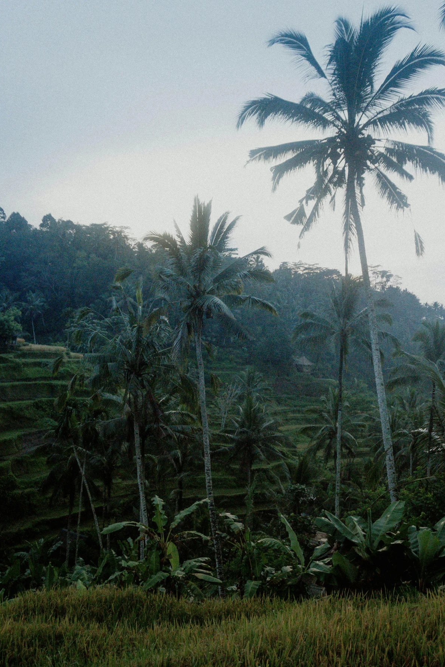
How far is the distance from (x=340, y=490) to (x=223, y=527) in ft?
25.4

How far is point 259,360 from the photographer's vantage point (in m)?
61.8

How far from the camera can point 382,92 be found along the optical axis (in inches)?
516

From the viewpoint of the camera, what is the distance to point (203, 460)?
98.7 feet

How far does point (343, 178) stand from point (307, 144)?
1478mm

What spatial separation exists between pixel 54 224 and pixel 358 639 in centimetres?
8690

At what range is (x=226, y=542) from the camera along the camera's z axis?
14.5 m

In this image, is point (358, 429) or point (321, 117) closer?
point (321, 117)

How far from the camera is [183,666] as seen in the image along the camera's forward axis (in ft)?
10.1

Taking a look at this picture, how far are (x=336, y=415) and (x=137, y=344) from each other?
14558 millimetres

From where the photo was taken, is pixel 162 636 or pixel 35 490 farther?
pixel 35 490

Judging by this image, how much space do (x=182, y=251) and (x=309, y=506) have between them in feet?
54.5

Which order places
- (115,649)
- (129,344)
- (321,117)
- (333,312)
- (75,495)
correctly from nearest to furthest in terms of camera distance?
(115,649), (321,117), (129,344), (333,312), (75,495)

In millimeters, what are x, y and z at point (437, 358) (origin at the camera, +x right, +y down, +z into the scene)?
(12622, 1462, 26414)

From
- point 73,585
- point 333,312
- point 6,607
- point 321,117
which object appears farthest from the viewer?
point 333,312

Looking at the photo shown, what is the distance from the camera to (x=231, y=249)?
16.2 m

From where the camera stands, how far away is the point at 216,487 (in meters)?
31.2

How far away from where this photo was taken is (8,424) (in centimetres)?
3255

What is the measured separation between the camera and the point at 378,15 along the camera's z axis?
12.8 m

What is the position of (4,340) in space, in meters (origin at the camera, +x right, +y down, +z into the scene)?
(-19.71, 0.71, 43.20)

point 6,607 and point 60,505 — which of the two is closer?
point 6,607

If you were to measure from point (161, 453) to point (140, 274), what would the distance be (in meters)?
45.8

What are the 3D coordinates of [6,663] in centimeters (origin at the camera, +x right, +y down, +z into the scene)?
(-180, 276, 389)
